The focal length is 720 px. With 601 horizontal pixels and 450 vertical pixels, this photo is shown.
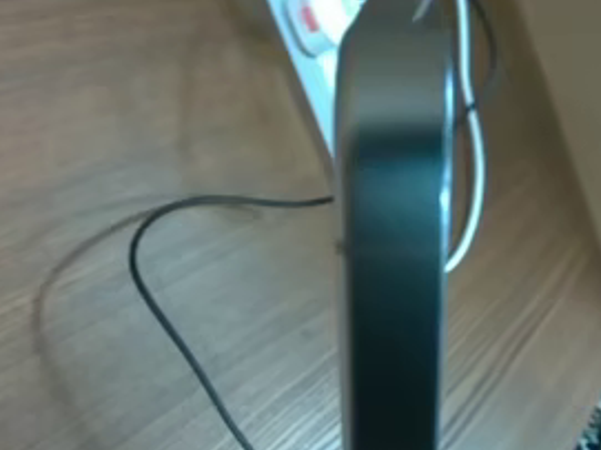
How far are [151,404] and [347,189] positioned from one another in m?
0.38

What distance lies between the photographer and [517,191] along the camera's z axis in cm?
75.2

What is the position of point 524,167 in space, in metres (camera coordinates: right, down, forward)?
(0.246, -0.064, 0.770)

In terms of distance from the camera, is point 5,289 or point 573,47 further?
point 573,47

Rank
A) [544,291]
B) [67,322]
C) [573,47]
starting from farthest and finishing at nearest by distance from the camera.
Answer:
1. [573,47]
2. [544,291]
3. [67,322]

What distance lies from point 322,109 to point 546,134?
0.39 metres

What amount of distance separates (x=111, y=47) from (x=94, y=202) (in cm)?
9.5

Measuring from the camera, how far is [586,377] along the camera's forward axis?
0.79 m

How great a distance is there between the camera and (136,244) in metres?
0.42

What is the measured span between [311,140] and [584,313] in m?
0.45

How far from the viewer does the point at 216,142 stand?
478 millimetres

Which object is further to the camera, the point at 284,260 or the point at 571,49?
the point at 571,49

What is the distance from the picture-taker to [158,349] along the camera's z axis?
417 mm

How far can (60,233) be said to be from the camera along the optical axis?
394 mm

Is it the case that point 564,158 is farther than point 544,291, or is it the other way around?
point 564,158

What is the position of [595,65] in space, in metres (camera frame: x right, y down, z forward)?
(0.344, -0.187, 0.813)

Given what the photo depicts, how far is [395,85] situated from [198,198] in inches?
16.20

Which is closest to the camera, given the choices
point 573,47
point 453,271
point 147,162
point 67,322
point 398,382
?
point 398,382

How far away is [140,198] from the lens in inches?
16.99

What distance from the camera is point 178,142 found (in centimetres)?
45.9

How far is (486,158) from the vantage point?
2.360 feet

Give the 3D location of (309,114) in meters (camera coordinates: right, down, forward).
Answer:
(0.009, -0.082, 0.547)

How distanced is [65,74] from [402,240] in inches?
15.54
